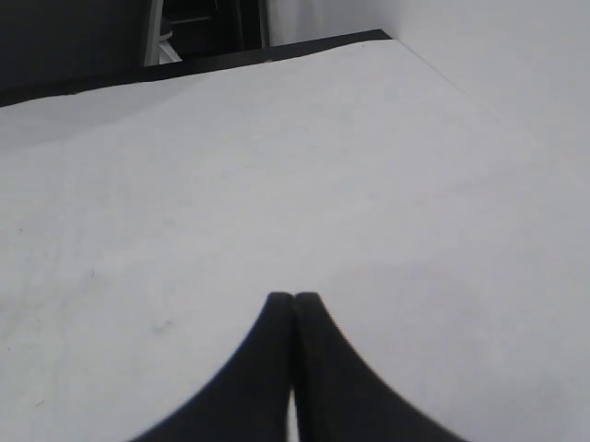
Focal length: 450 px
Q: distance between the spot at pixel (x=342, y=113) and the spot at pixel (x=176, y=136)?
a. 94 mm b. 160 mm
b. 160 mm
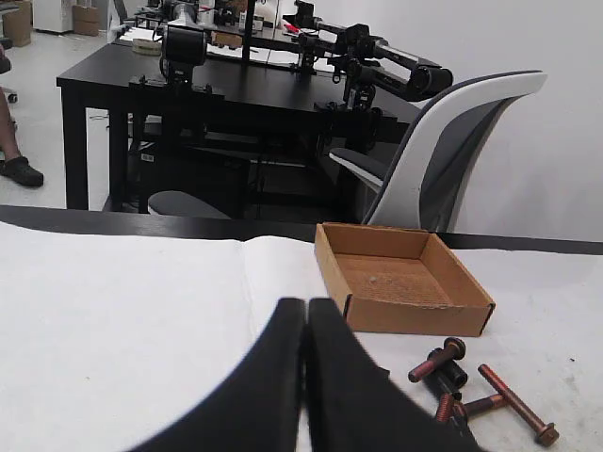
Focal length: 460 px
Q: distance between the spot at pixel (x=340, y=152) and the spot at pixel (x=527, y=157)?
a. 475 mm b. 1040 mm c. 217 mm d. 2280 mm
a. 475 mm
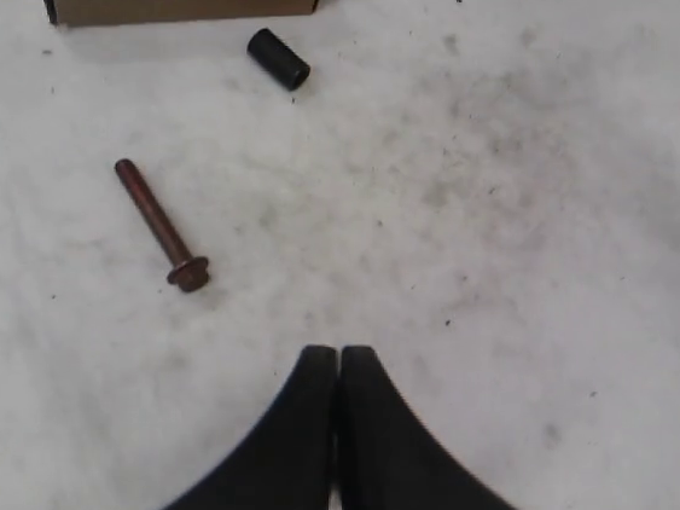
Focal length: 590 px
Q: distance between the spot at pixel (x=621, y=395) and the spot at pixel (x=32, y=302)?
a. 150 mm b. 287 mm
b. 287 mm
